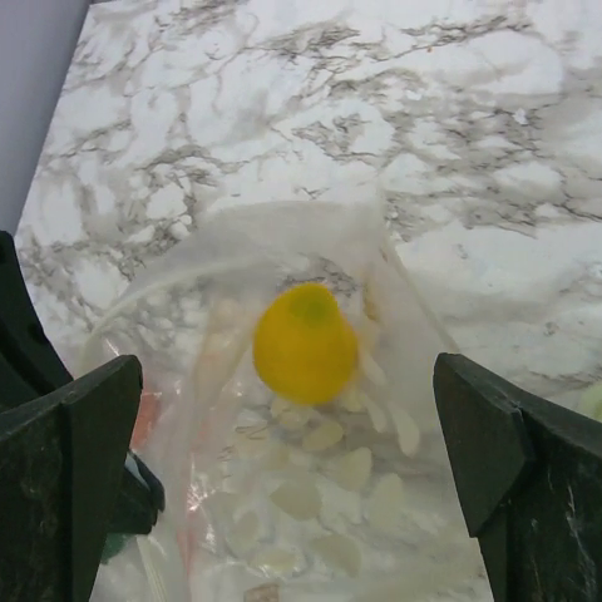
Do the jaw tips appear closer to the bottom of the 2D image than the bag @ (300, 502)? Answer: no
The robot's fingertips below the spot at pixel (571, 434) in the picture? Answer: no
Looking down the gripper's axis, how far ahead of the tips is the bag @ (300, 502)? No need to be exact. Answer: 4 centimeters
